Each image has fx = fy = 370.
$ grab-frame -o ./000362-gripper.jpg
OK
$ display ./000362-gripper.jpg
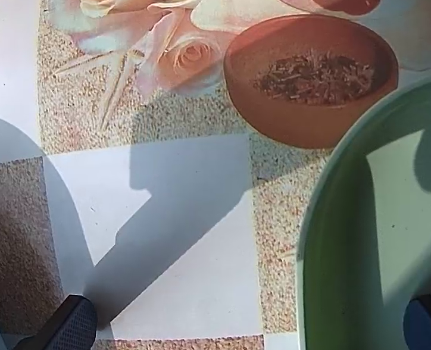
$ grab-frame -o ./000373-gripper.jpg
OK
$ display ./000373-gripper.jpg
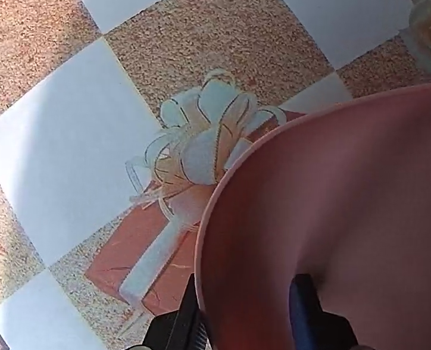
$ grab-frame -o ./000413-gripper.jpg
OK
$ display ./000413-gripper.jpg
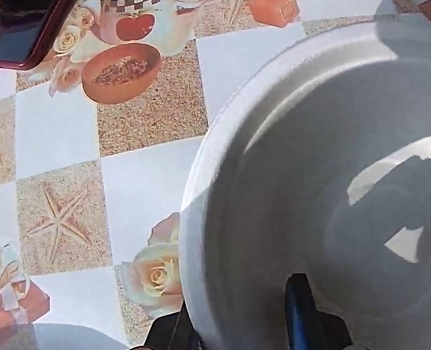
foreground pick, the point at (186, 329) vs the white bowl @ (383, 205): The point at (186, 329)
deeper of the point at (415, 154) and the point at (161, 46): The point at (161, 46)
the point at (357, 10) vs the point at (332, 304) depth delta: 6 cm
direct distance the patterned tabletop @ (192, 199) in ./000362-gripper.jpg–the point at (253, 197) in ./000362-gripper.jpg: 2 cm
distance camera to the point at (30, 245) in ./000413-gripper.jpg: 19 cm
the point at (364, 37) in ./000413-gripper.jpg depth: 10 cm
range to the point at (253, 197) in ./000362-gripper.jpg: 11 cm
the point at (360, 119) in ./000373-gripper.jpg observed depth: 11 cm
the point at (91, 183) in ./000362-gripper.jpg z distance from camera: 11 cm
